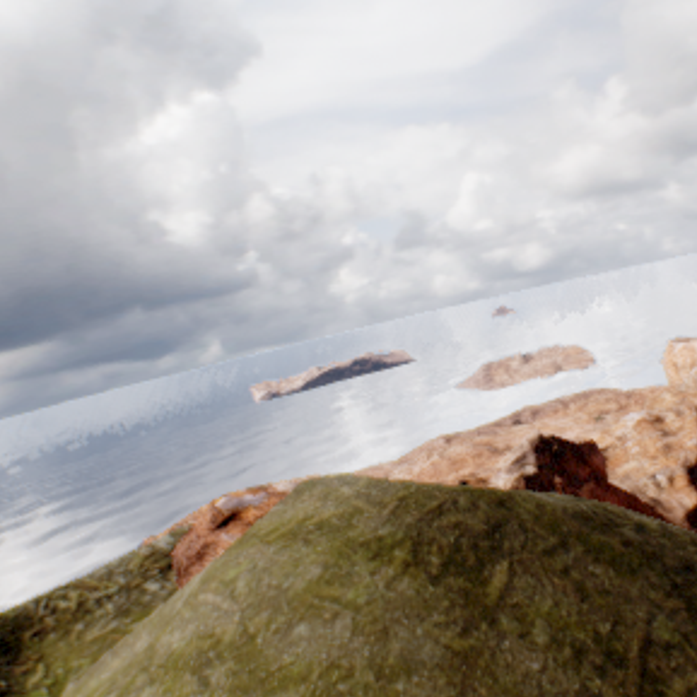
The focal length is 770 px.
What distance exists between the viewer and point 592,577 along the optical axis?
14748mm

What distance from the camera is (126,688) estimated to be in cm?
1570

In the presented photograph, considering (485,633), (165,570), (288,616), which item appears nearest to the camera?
(485,633)

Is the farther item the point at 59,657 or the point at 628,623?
the point at 59,657

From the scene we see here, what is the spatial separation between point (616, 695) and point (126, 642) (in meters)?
11.1

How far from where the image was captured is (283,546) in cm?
1658

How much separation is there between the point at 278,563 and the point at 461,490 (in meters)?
4.21

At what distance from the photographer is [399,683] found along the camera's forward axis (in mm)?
12583

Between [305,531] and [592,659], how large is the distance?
257 inches

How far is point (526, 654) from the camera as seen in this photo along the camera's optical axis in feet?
42.4

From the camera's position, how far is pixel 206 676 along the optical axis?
567 inches

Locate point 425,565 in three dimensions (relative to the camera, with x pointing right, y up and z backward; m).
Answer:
(1.59, -4.18, -14.81)

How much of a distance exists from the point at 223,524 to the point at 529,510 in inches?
914

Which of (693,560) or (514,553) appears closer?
(514,553)

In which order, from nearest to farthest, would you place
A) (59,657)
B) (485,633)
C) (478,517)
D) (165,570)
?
(485,633), (478,517), (59,657), (165,570)

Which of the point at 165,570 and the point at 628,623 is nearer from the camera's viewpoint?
the point at 628,623

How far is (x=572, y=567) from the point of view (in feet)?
49.0

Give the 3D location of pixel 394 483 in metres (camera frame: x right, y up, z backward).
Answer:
(1.20, -3.14, -17.77)

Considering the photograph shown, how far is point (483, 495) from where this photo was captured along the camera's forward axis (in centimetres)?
1700

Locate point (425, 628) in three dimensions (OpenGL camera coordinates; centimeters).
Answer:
(145, -487, -1349)

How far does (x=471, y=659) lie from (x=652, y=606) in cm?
399

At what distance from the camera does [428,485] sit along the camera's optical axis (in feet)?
59.8

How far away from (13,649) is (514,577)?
79.7 feet
